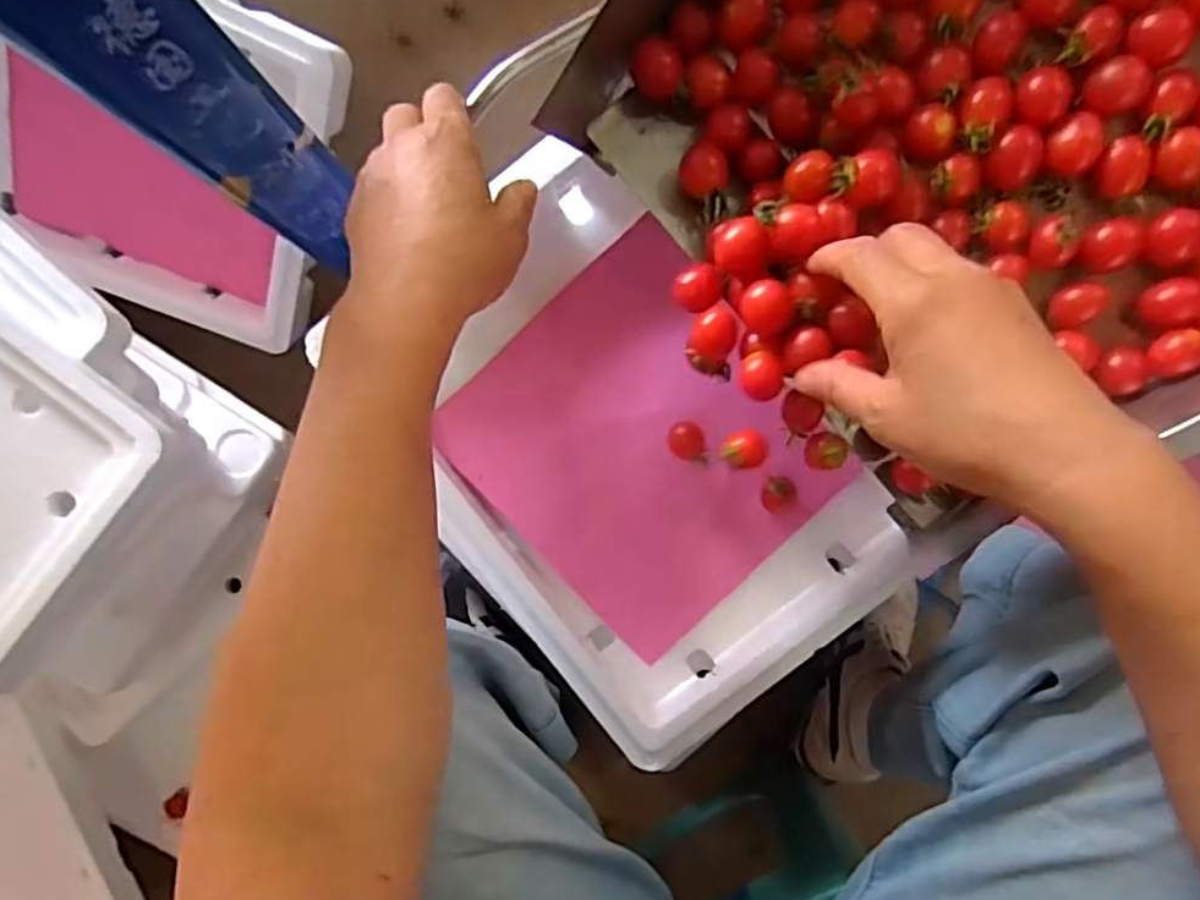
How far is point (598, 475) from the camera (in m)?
0.441
